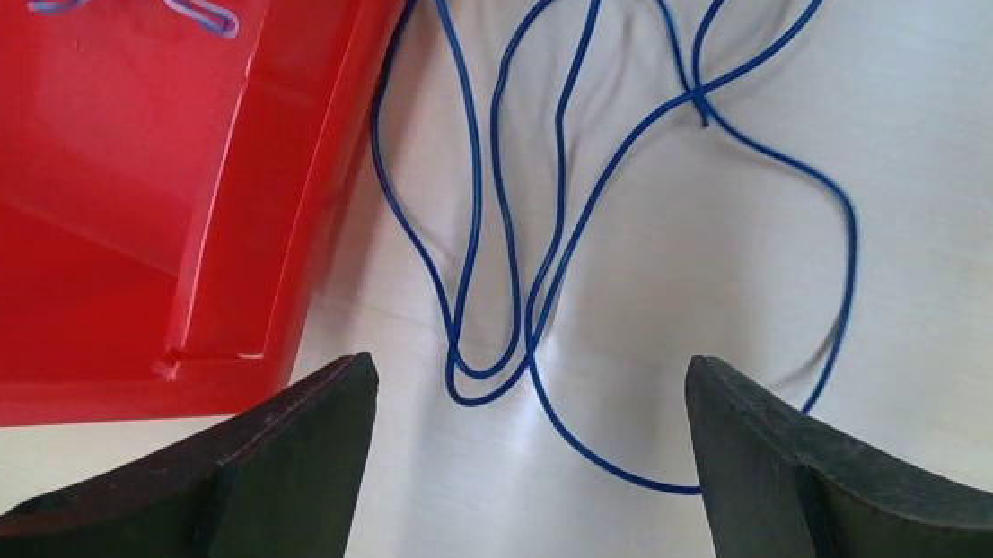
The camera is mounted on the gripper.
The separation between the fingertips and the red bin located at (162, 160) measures twelve centimetres.
